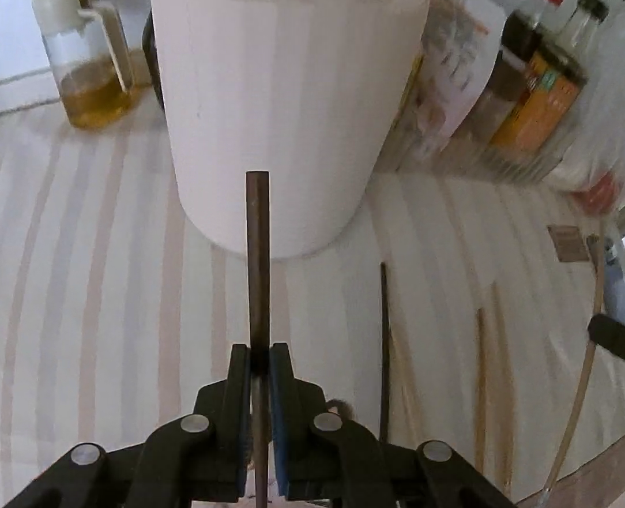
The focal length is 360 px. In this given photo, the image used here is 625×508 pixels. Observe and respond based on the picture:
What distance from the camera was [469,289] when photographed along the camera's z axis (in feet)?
0.993

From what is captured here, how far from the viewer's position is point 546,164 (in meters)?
0.347

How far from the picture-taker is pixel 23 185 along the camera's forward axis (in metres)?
0.261

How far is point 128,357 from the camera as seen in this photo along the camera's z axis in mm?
223

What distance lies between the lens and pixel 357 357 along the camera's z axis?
0.839 ft

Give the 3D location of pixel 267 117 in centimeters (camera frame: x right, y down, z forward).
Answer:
(-1.9, -6.2, 15.2)

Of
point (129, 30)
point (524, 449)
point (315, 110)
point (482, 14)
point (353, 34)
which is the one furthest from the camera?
point (129, 30)

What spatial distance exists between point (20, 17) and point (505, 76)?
1.678 ft

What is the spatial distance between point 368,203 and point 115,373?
0.260 meters

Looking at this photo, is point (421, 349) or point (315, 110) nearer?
point (315, 110)

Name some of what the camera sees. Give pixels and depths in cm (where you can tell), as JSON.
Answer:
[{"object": "dark brown chopstick", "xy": [257, 268]}, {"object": "oil jug", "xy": [87, 55], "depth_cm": 23.3}, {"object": "black chopstick", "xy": [385, 343], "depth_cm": 26.4}, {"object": "white utensil holder", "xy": [283, 101], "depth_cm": 14.5}]

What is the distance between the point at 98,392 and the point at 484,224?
1.274 feet

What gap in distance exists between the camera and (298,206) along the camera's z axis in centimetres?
22.0

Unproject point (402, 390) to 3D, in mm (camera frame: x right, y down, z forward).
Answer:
(71, 102, 249)

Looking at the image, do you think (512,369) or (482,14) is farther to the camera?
(512,369)

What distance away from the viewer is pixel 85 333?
0.222 metres

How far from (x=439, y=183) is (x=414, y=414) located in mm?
233

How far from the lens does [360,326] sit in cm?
26.7
